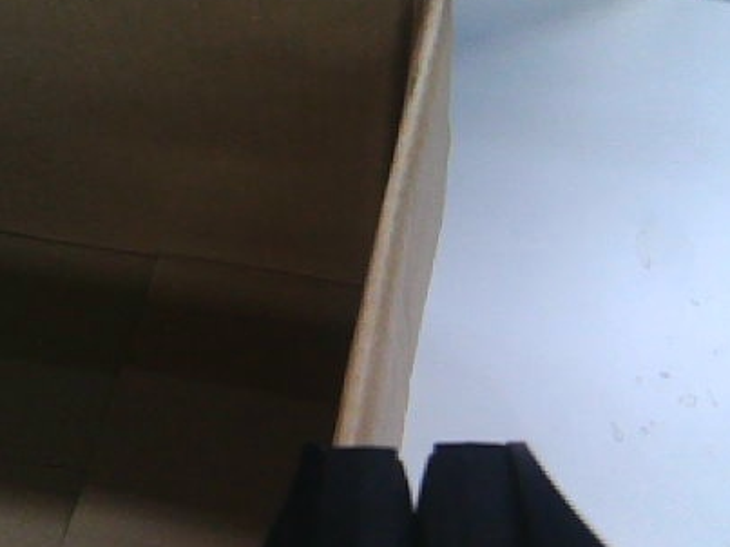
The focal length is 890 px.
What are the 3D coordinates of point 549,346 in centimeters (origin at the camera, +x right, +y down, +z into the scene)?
(10.1, 4.0, 48.6)

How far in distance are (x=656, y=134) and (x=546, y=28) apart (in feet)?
0.338

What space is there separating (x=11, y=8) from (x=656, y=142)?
1.257ft

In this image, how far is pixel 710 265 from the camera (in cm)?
51.3

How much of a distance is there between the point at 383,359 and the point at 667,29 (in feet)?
1.463

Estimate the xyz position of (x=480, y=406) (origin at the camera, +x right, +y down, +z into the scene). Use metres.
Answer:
(0.060, 0.069, 0.463)

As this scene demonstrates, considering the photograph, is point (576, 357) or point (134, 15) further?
point (576, 357)

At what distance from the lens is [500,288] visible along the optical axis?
19.77 inches

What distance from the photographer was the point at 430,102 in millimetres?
258

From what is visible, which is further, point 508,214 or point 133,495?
point 508,214

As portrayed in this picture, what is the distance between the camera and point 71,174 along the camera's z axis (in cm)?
42.1

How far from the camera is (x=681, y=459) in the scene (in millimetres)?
459

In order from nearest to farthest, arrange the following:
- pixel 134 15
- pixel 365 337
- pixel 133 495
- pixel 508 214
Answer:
pixel 365 337 → pixel 134 15 → pixel 133 495 → pixel 508 214

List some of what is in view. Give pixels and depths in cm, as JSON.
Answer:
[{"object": "bare tabletop", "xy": [694, 310], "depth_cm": 49.6}]

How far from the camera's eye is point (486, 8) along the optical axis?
58.5cm

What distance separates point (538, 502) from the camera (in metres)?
0.095

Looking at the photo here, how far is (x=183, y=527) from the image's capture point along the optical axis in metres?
0.407

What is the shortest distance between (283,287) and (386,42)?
20.5 centimetres
